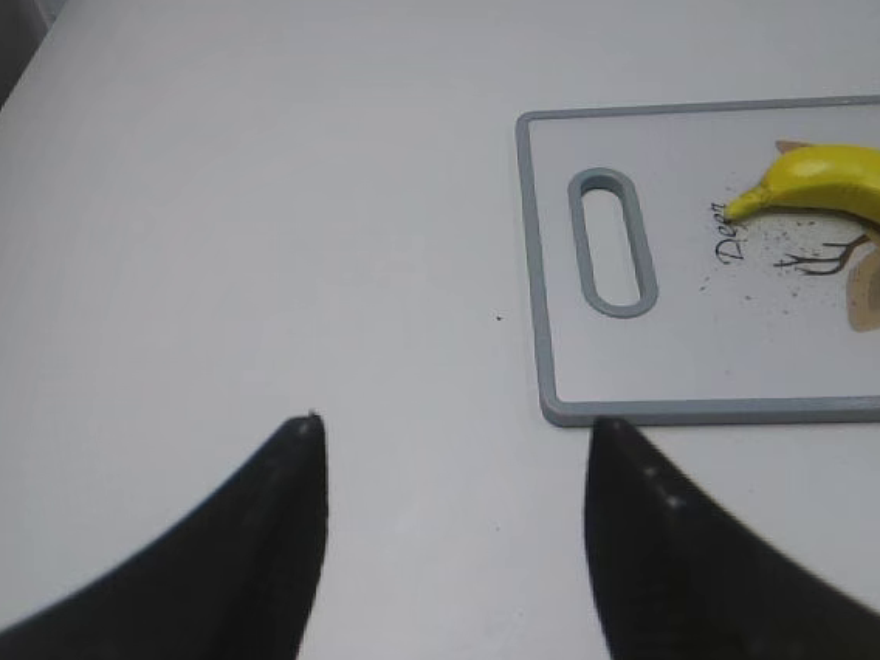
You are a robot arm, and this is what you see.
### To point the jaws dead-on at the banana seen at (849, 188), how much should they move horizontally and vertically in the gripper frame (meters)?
right: 0.216 and down: 0.030

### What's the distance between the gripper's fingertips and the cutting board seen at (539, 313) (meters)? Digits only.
0.290

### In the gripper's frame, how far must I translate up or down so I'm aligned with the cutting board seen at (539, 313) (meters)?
down: 0.090

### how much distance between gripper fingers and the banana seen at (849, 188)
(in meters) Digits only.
0.375

